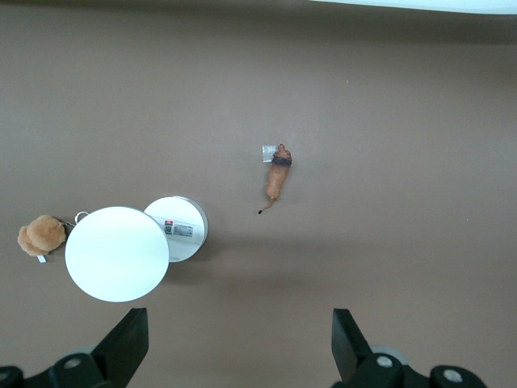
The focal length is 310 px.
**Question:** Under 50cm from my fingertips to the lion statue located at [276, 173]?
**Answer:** Yep.

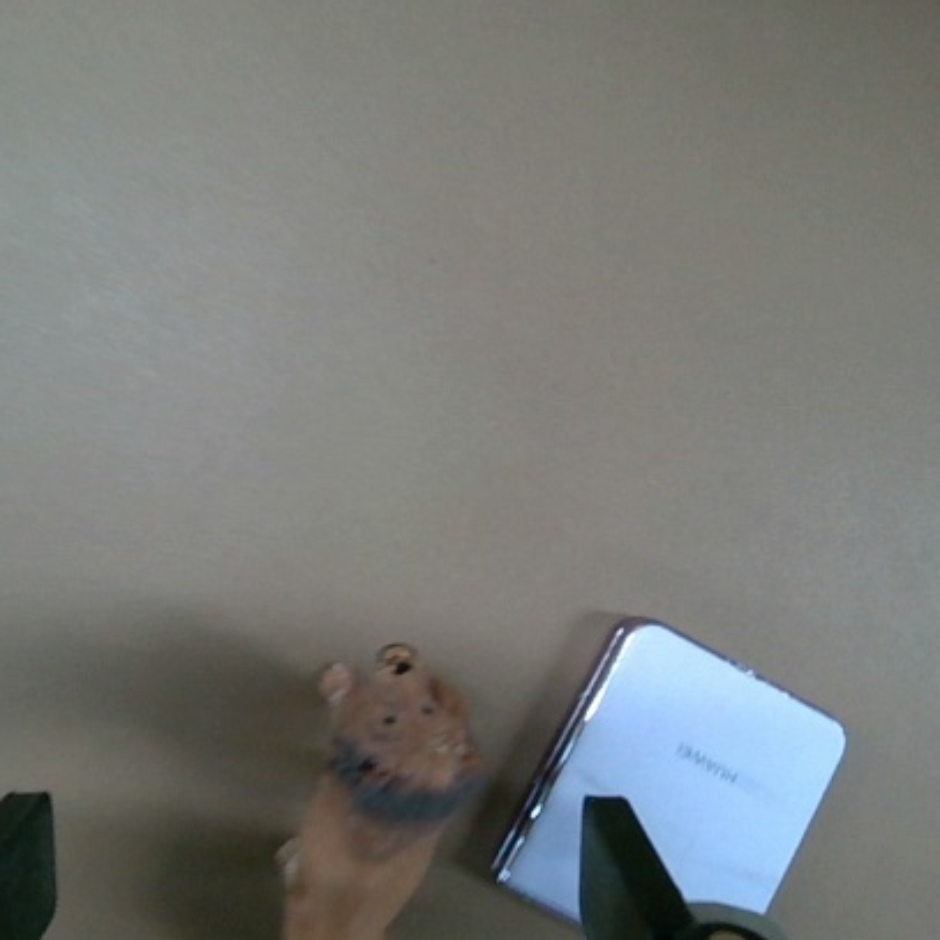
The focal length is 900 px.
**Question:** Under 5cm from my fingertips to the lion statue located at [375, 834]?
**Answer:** Yep.

